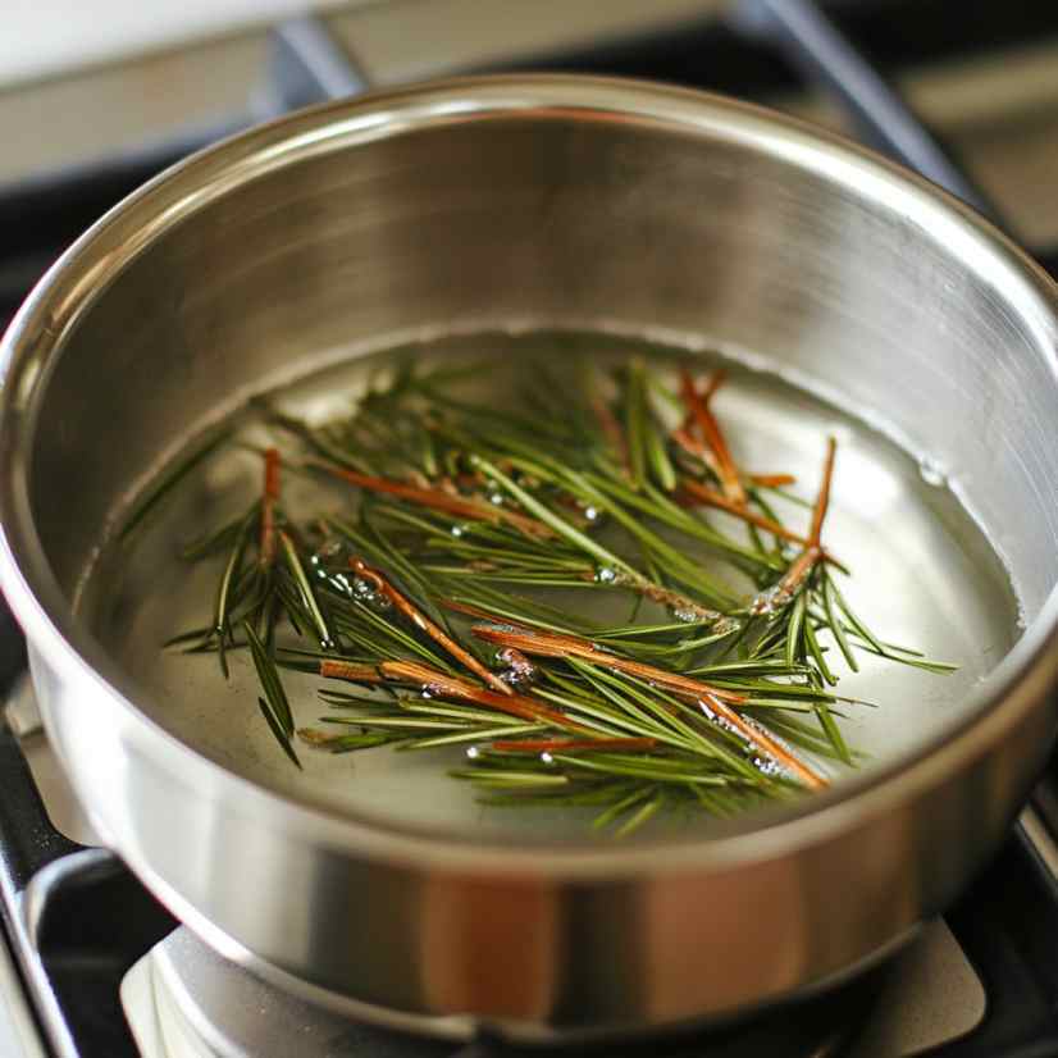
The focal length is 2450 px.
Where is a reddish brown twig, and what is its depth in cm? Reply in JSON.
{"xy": [659, 679], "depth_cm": 42.7}
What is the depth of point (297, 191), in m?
0.47
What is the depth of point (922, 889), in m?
0.37
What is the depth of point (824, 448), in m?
0.49
